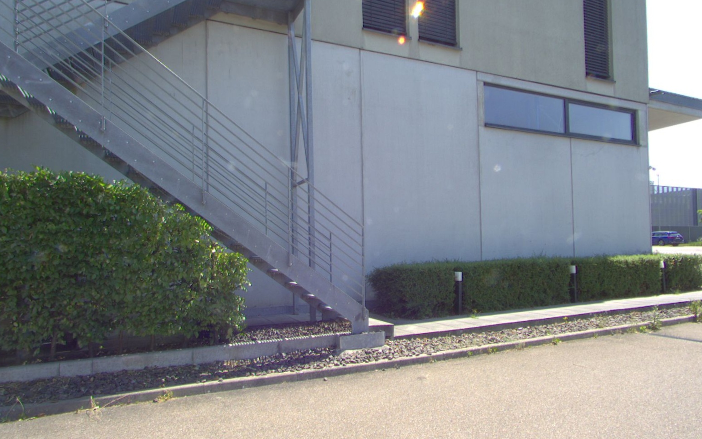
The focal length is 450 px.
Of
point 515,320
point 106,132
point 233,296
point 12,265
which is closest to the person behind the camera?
point 12,265

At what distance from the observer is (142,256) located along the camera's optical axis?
462 centimetres

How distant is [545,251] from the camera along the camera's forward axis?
411 inches

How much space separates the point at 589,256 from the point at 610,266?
1654 mm

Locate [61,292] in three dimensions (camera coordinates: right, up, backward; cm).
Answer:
(-286, -69, -425)

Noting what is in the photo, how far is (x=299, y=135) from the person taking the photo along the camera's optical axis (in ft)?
24.9

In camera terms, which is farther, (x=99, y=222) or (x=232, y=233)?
(x=232, y=233)

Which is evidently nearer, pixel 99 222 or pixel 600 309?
pixel 99 222

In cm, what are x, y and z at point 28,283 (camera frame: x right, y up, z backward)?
(-312, -59, -414)

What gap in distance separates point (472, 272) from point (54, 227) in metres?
6.31

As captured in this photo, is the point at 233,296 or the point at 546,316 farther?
the point at 546,316

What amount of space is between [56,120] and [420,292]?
5643 mm

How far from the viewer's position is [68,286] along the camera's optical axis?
429 cm

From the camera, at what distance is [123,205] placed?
4603mm

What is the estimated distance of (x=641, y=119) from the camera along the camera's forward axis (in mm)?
12481

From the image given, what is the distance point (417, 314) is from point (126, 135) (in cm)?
523

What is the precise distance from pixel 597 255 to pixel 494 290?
4.67 metres

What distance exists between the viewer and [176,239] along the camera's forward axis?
4.76 meters

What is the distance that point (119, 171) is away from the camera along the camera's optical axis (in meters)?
5.52

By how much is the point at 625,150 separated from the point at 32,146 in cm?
1310

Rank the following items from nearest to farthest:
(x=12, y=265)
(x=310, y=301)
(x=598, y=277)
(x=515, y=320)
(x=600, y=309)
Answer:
(x=12, y=265) < (x=310, y=301) < (x=515, y=320) < (x=600, y=309) < (x=598, y=277)

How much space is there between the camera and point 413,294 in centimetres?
739

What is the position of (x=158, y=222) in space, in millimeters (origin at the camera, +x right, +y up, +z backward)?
(-2079, -29, -4711)
